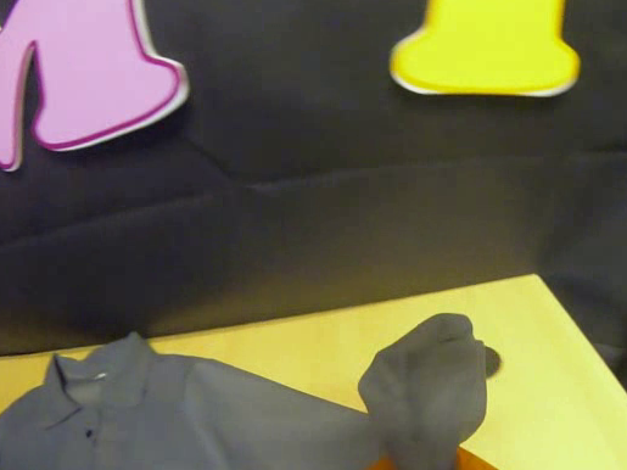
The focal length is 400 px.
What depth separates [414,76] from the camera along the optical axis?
9.35 inches

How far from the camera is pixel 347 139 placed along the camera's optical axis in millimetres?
273

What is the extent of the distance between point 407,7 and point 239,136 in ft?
0.48

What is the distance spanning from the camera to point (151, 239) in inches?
13.02

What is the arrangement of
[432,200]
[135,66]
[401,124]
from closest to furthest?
1. [135,66]
2. [401,124]
3. [432,200]

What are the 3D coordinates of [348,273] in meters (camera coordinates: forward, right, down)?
(0.390, 0.035, 0.044)

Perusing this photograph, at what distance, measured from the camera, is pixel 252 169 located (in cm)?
28.8

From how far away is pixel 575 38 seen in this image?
20.2 centimetres

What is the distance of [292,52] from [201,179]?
12.4 centimetres

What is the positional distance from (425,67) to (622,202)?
0.28 metres

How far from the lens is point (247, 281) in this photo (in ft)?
1.28

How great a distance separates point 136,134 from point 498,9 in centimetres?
25.9

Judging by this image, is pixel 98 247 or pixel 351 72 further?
pixel 98 247

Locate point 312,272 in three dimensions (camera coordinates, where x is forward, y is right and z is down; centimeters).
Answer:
(38.6, -0.2, 4.1)

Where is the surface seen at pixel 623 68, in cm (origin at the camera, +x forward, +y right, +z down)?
(21.2, 22.7, -16.6)

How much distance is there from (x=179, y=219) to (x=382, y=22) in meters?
0.23

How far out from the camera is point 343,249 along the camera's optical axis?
1.190 ft

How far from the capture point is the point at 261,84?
0.24m

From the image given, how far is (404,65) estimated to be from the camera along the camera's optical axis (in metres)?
0.23

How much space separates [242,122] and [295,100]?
1.53 inches

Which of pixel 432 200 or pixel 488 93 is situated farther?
pixel 432 200

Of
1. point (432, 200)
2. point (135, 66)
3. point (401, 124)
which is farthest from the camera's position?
point (432, 200)

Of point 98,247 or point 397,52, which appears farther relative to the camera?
point 98,247
